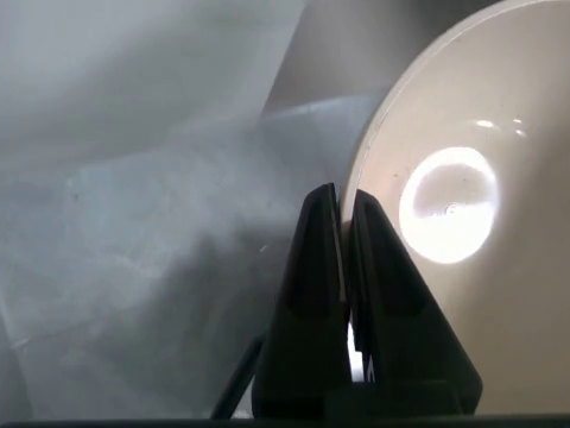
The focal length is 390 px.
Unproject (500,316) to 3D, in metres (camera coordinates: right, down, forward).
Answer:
(0.087, 0.042, 0.149)

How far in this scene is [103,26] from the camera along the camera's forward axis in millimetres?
215

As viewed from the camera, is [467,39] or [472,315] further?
[472,315]

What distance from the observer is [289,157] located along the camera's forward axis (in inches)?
27.01

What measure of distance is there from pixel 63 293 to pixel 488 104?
0.672m

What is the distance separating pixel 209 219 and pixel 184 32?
0.448 metres

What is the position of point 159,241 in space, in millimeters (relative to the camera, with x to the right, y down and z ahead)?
(-208, 46, 657)

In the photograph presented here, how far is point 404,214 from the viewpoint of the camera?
0.154 meters

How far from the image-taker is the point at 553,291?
0.146 m

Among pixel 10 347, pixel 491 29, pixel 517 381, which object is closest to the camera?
pixel 491 29

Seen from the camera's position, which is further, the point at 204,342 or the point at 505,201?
the point at 204,342

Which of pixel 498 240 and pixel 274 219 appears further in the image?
pixel 274 219

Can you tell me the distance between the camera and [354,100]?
0.694 meters

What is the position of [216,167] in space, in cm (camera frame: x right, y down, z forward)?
(-11.5, -8.0, 66.8)

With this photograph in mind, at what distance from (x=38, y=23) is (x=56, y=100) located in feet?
0.320

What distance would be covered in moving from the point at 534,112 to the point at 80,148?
400 mm

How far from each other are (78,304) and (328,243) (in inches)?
25.92

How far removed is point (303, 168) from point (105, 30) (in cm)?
49.1

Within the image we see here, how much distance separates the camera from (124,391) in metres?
0.660

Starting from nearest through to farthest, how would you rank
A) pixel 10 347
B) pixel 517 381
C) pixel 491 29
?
pixel 491 29 < pixel 517 381 < pixel 10 347

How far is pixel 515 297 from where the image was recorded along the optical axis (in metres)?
0.150

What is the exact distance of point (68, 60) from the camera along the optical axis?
0.781ft

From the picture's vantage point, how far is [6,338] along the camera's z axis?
60.5cm
